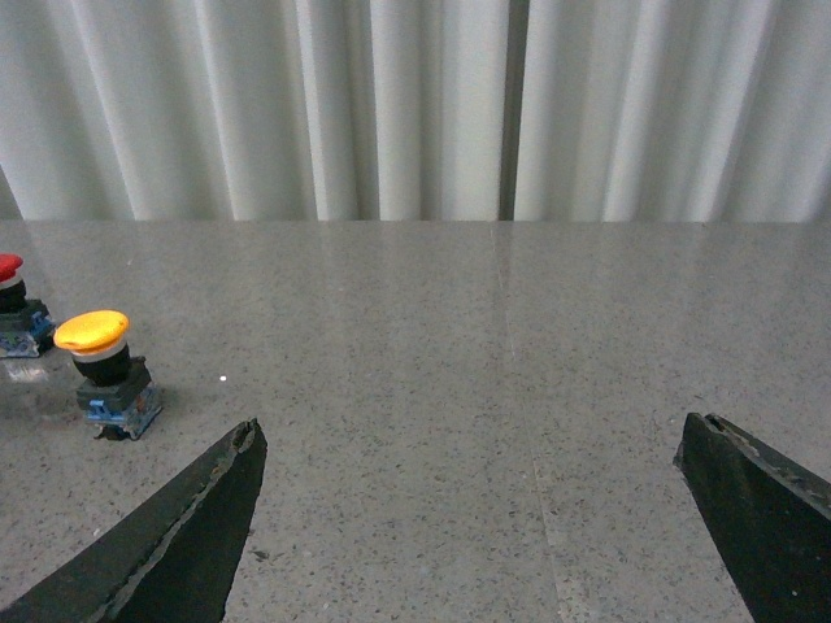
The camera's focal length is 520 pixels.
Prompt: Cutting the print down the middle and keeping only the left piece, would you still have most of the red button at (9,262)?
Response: yes

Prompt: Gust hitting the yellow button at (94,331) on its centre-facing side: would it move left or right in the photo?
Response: left

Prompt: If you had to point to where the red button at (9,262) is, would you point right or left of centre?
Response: left

